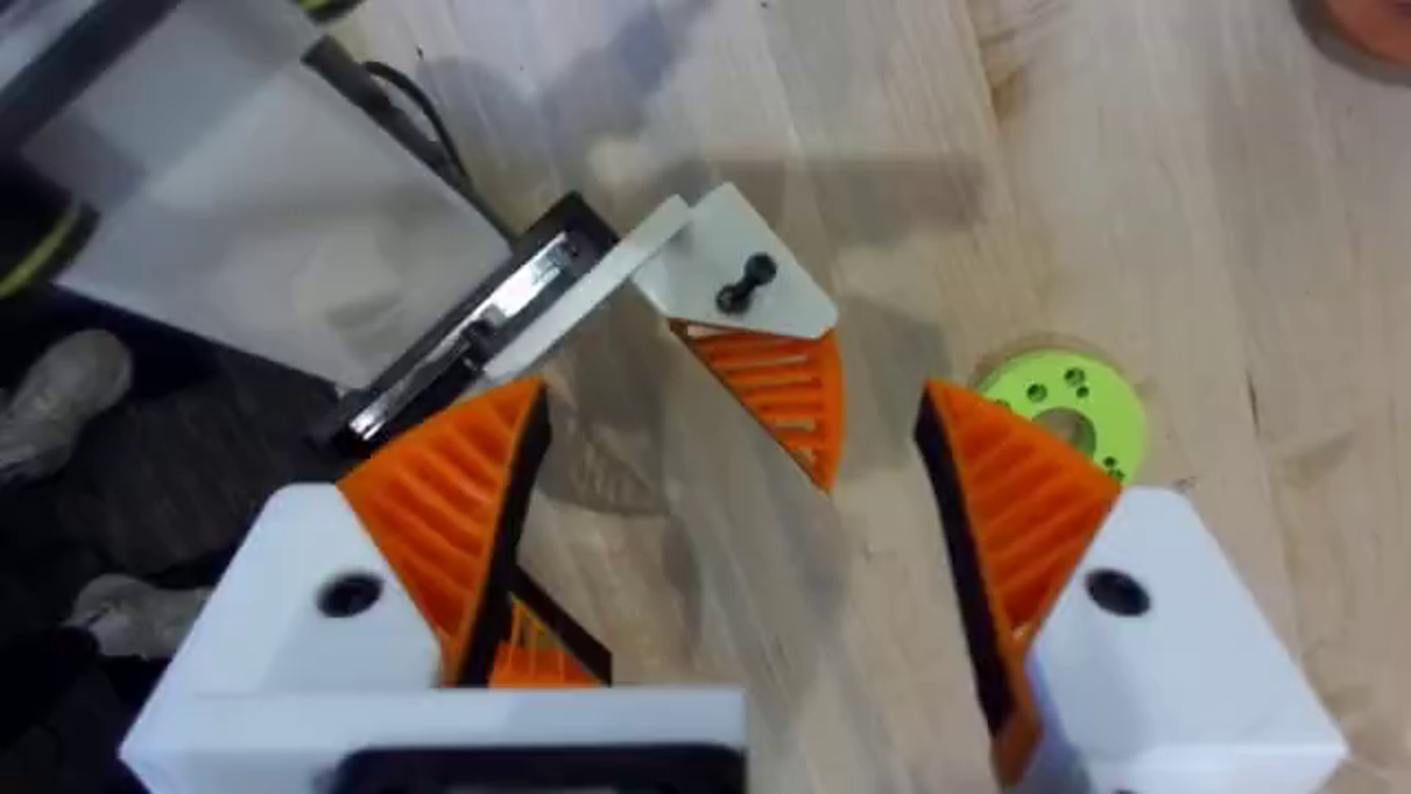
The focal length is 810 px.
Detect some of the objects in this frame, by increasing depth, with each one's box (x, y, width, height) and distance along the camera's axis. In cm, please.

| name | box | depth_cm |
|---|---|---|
| lime green disc | [979, 351, 167, 132] | 39.7 |
| gray shoe | [0, 331, 132, 154] | 136.3 |
| gray shoe | [66, 573, 143, 86] | 142.7 |

